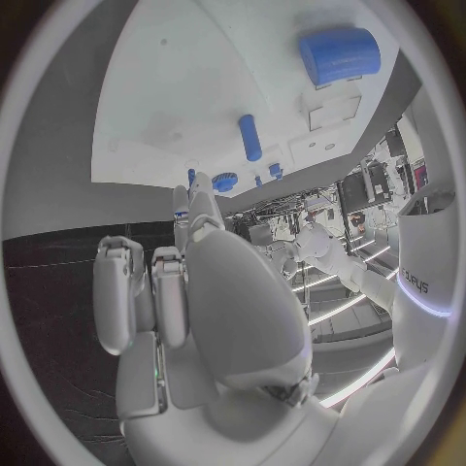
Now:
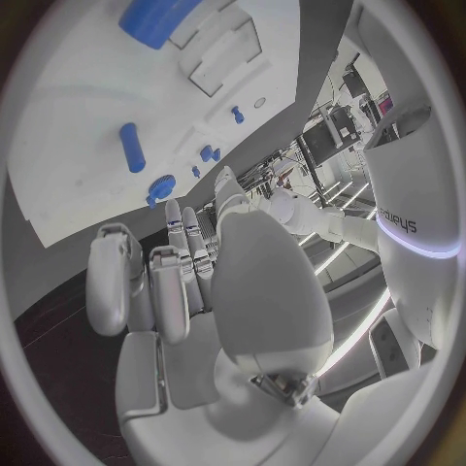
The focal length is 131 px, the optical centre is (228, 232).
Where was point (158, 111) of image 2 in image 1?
[268, 118]
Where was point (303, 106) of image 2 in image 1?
[354, 158]
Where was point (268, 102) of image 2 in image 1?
[334, 148]
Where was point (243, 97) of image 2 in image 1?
[322, 138]
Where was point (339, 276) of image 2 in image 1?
[341, 330]
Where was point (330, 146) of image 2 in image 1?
[363, 198]
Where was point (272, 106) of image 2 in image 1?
[334, 151]
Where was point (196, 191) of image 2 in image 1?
[241, 197]
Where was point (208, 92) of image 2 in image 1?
[311, 127]
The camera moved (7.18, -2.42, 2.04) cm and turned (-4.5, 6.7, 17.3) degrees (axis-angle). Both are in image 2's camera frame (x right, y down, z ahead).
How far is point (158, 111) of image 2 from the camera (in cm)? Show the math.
Same point in image 1: (268, 118)
Lens distortion: too large to triangulate
Depth ≈ 10.5 cm
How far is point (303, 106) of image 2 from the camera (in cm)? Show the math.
Same point in image 1: (354, 158)
Lens distortion: too large to triangulate
Depth ≈ 26.6 cm
